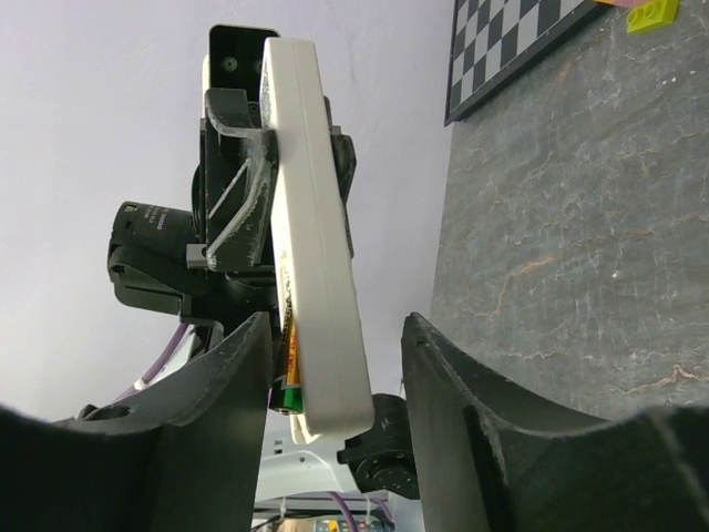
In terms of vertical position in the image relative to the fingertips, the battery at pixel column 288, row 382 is further down.
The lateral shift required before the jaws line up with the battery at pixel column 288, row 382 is 1.4cm left.
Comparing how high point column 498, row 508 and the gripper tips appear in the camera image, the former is lower.
